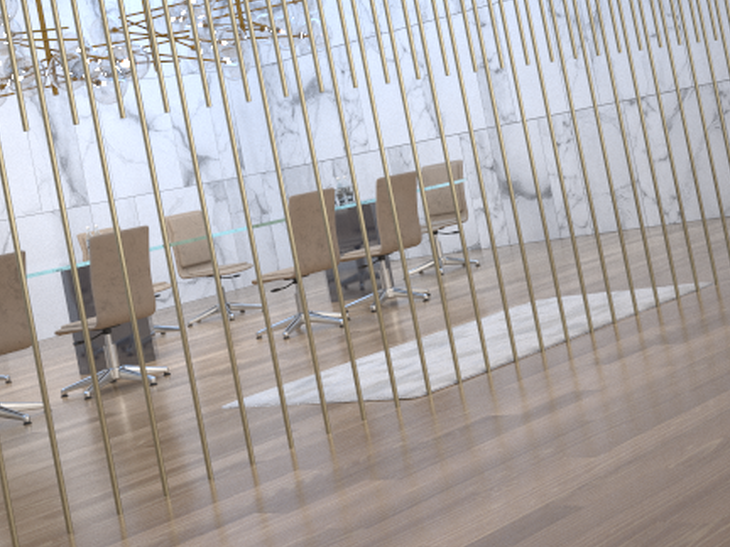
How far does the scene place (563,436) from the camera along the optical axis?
18.4 ft

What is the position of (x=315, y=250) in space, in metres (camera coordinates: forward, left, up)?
(10.84, 0.36, 0.17)

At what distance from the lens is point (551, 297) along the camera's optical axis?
33.0ft

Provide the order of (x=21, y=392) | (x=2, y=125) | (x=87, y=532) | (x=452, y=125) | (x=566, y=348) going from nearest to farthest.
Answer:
1. (x=87, y=532)
2. (x=566, y=348)
3. (x=21, y=392)
4. (x=2, y=125)
5. (x=452, y=125)

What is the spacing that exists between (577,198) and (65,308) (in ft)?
17.4

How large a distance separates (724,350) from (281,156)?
1131cm

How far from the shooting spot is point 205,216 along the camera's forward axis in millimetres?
6098

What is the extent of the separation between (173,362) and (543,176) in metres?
6.05

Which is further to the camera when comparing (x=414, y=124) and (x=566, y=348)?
(x=414, y=124)

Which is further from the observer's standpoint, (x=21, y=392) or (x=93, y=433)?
(x=21, y=392)

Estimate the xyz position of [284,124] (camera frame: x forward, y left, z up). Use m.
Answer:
(17.59, 0.95, 1.76)

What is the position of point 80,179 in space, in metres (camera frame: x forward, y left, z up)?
(15.41, 2.96, 0.97)

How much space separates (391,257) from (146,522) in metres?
11.6

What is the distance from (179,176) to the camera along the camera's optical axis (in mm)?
16479

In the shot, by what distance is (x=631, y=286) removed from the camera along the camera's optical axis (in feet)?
27.9

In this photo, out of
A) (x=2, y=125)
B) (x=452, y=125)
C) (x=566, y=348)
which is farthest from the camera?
(x=452, y=125)

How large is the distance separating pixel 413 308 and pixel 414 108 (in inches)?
374

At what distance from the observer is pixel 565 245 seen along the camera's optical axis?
47.4 ft

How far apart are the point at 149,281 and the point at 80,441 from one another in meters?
2.16

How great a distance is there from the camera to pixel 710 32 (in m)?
14.0

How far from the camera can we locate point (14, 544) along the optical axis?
5261 mm

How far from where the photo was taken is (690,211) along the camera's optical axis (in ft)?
47.6

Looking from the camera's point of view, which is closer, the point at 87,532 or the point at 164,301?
the point at 87,532
